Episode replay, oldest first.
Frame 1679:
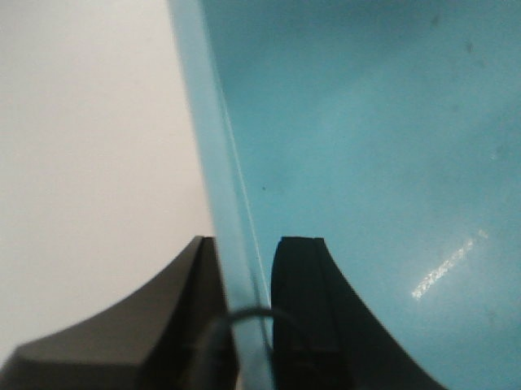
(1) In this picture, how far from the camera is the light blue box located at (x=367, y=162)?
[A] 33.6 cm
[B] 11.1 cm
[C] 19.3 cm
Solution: [C]
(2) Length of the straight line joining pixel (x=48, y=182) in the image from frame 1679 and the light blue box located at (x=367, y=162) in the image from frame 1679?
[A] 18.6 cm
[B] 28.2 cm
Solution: [A]
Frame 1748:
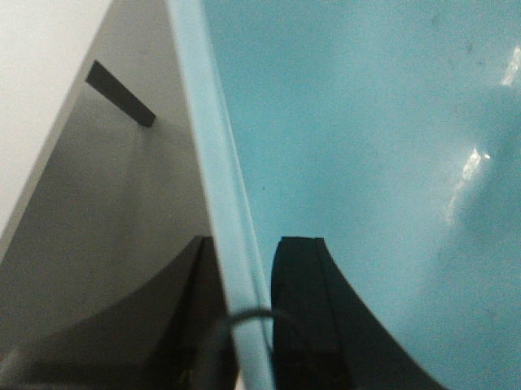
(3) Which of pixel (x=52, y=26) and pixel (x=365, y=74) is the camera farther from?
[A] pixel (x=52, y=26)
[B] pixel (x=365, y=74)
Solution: [A]
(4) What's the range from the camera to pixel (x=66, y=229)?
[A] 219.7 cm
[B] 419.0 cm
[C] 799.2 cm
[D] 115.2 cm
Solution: [D]
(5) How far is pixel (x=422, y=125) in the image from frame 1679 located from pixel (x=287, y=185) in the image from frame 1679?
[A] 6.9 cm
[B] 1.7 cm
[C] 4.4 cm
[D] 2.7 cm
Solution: [A]
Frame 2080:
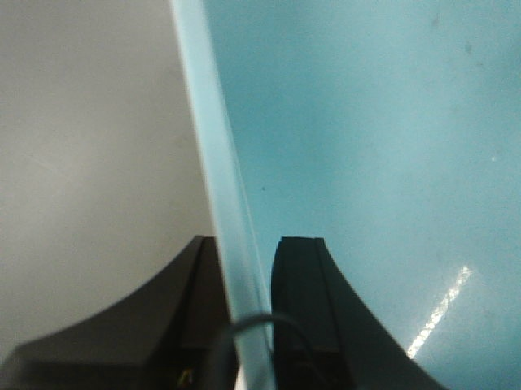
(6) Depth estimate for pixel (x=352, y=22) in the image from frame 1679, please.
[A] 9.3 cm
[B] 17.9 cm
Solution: [B]
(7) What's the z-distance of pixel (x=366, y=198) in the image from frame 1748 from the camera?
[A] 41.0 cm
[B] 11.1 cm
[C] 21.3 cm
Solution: [C]
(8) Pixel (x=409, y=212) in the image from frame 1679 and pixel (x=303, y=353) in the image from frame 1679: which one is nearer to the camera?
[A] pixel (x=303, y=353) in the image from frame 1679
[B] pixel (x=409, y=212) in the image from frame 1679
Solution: [A]
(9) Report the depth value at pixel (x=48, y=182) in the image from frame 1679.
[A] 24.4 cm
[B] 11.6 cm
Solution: [A]
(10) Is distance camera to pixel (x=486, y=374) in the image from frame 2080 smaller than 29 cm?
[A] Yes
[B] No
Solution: [A]
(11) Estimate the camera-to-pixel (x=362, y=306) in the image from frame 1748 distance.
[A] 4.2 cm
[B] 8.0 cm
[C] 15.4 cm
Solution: [B]
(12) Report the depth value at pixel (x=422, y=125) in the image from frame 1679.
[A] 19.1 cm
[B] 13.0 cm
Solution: [A]
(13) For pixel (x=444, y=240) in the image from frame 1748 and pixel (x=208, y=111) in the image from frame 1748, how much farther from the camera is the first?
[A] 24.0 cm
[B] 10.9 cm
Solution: [B]
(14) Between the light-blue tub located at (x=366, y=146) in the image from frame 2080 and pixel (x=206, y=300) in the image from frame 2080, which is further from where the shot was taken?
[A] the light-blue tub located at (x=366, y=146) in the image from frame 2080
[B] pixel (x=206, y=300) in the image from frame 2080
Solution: [A]
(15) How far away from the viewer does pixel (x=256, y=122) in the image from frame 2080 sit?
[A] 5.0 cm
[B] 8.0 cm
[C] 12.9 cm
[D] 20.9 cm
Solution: [D]
